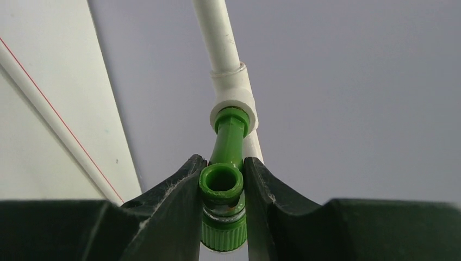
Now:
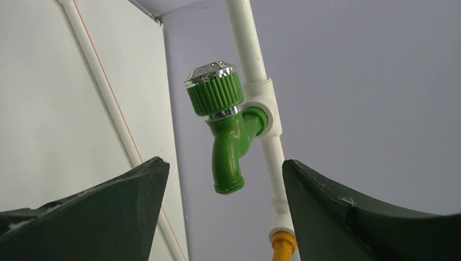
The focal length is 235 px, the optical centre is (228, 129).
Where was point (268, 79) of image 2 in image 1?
[242, 65]
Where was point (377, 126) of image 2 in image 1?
[328, 88]
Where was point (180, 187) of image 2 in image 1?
[134, 167]
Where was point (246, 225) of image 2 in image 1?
hidden
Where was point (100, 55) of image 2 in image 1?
out of view
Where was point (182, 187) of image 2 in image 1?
[137, 167]
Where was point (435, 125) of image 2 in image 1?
[377, 84]
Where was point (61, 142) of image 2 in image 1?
out of view
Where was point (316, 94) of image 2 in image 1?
[270, 57]
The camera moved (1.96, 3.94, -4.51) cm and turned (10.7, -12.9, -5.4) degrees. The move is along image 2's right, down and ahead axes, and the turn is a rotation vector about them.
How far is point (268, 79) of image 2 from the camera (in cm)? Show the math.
Match in image 1: (242, 65)
Lens distortion: small
Without the rotation = (242, 65) rotated by (-10.7, 12.9, 5.4) degrees = (300, 113)
Parallax in y = 113 - 79 = 34 px
Pixels from centre = 113 - 129 = -16 px
Depth = (focal length · move down - pixels from centre · move ahead) / parallax = (235 · 3.94 - (-16) · (-4.51)) / 34 = (925.9 - 72.16) / 34 = 853.74 / 34 = 25.1 cm
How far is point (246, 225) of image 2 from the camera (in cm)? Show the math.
Match in image 1: hidden, so can't triangulate
Depth ≈ 69.1 cm
